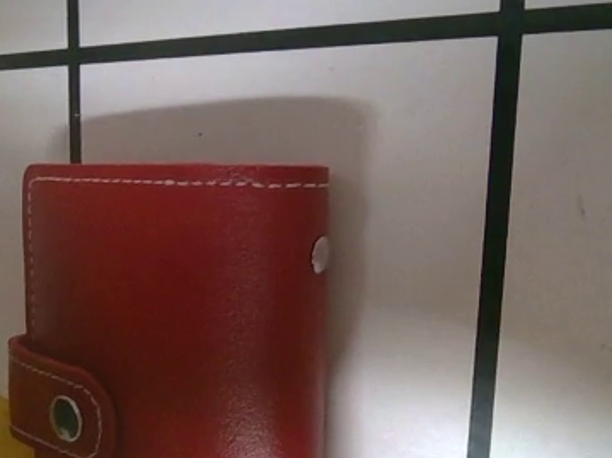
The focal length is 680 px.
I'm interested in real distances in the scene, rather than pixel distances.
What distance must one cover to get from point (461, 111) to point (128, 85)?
2.97 inches

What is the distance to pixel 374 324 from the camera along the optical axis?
12.9 cm

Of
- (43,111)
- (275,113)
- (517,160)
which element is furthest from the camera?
(43,111)

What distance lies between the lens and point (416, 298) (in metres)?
0.125

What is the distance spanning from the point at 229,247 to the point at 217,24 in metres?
0.051

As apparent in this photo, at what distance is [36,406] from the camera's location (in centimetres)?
14.1

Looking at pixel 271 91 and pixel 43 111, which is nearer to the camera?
pixel 271 91

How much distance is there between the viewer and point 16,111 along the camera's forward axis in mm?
169

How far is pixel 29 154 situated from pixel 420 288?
10.5 cm

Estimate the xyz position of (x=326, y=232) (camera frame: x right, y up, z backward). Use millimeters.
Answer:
(4, -1, -125)

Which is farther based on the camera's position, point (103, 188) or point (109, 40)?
point (109, 40)

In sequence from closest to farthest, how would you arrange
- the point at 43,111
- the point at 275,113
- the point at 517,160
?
the point at 517,160 < the point at 275,113 < the point at 43,111

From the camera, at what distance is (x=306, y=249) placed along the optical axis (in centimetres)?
11.9

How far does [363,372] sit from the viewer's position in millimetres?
130

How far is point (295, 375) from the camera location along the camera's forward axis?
0.121 m

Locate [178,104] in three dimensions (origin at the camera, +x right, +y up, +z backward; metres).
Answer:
(-0.028, 0.027, -0.146)

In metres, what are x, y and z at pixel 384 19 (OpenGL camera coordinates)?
(0.014, 0.037, -0.124)

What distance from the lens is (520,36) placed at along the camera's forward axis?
114mm

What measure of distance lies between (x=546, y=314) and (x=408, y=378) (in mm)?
28

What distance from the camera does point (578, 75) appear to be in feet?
0.361
